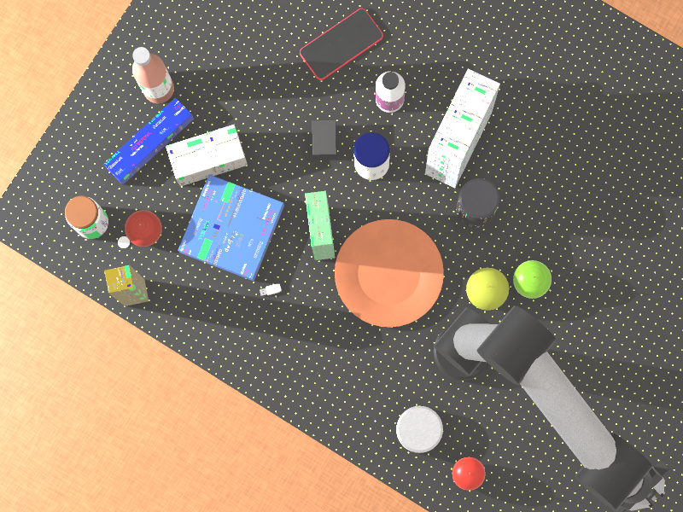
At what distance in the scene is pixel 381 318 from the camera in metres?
3.01

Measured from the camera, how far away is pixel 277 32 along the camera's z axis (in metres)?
3.11

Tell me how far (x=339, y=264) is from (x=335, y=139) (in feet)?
0.77

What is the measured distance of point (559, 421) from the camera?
2435mm

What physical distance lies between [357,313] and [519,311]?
2.115ft

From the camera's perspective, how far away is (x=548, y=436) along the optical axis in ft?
9.78

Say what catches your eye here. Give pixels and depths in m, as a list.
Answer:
- bottle (389,91): 2.967 m
- box (207,155): 3.003 m

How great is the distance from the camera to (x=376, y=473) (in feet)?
9.77

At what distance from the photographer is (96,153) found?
121.32 inches

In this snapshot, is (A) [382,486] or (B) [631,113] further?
(A) [382,486]

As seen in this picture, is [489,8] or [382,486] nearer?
[489,8]

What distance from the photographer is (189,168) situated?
9.844ft

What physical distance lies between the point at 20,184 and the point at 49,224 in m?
0.10

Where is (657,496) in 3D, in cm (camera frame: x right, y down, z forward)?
(58.0, 44.1, 296.0)

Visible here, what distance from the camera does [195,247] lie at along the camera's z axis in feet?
9.90

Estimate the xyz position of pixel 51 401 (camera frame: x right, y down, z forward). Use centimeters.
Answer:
(-68.4, 34.4, 381.3)

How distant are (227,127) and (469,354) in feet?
2.21
